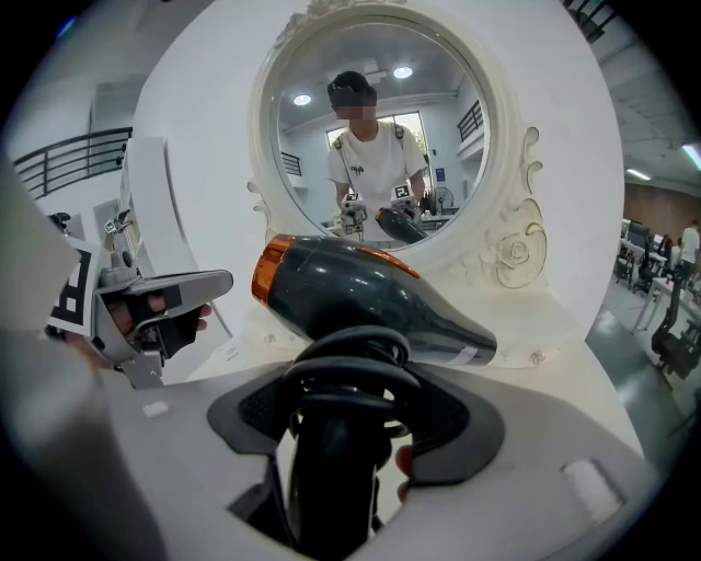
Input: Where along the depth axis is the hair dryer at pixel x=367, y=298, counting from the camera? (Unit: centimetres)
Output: 9.2 centimetres.
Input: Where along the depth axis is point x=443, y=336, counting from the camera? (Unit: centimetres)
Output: 10.5 centimetres.
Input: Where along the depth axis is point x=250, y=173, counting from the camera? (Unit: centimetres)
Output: 33.0 centimetres.
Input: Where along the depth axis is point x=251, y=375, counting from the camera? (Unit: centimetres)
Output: 7.2 centimetres.
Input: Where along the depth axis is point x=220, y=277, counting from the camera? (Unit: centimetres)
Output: 15.0 centimetres.
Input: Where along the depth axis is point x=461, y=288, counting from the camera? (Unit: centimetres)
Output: 30.7 centimetres.
